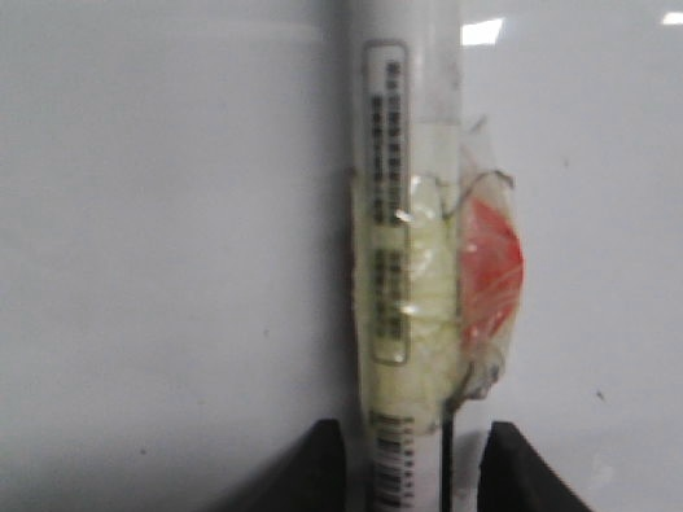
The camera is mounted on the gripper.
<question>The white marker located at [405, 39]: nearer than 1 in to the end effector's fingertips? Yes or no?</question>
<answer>no</answer>
